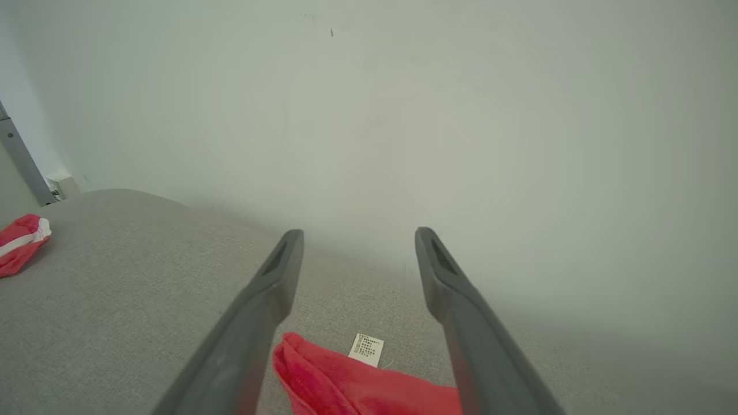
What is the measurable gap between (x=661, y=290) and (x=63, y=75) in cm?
123.4

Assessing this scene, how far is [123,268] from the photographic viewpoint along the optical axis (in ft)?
1.02

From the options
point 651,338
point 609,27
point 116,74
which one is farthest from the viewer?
point 116,74

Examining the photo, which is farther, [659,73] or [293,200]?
[293,200]

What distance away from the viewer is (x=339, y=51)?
0.37 metres

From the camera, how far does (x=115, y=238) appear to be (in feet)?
1.19

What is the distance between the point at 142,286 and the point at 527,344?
0.39 metres

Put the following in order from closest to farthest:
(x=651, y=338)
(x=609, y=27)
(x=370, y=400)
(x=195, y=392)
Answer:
(x=195, y=392), (x=370, y=400), (x=609, y=27), (x=651, y=338)

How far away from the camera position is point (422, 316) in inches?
11.18

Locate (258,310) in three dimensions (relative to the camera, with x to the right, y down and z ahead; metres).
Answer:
(-0.030, 0.021, 0.075)

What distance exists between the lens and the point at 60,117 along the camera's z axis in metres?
0.71

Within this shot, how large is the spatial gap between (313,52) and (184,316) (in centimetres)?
36.2

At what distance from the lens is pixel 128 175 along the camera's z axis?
27.81 inches

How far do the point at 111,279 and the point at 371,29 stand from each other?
41.7 cm

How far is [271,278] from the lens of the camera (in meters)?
0.09

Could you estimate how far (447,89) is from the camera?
0.34m

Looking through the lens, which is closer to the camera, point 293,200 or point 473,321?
point 473,321

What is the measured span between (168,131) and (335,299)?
551 mm

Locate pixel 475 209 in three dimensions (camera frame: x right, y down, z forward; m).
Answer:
(0.146, -0.031, 0.400)

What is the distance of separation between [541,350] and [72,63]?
1.03 metres

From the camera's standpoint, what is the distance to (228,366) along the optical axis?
0.06 metres

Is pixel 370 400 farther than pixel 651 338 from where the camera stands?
No

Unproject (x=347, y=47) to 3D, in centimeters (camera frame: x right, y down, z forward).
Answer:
(-3.2, -23.9, 36.3)
